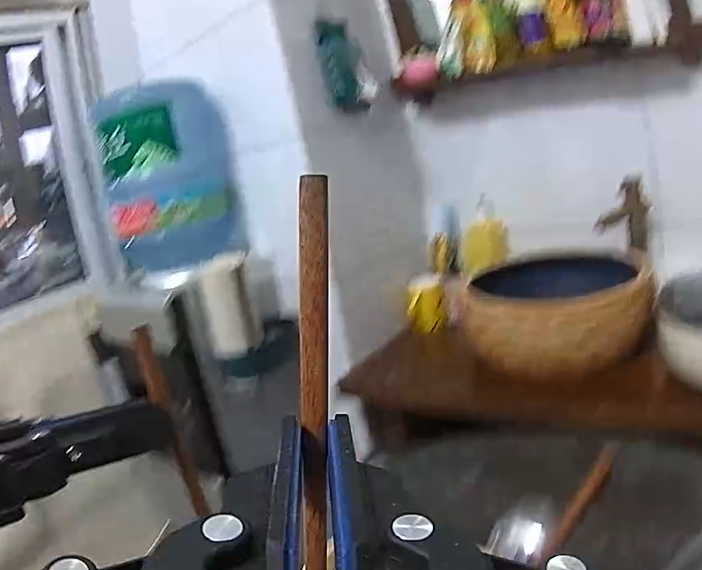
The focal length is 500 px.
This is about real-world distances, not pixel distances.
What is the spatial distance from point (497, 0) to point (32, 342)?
1272 mm

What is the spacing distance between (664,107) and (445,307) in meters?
0.688

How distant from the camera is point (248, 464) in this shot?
102.3 centimetres

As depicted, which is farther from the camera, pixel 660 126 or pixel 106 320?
pixel 106 320

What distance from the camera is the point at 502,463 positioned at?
61.9 cm

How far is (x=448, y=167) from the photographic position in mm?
1212

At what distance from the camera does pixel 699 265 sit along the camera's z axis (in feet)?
2.983

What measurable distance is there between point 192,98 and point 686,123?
1.035 m

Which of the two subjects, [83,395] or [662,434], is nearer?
[662,434]

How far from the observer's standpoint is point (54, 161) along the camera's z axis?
1057 mm

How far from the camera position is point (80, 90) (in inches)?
41.37

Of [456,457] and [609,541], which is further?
[456,457]

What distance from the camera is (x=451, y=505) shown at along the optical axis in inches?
22.08

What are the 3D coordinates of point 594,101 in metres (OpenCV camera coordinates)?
(0.537, -0.399, 0.951)

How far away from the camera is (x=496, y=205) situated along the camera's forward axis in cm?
116.9

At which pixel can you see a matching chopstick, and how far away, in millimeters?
(314, 295), 128 millimeters

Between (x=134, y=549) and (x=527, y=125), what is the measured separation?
144.2 cm

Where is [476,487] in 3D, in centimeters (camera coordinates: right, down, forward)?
(16.2, 25.3, 58.4)
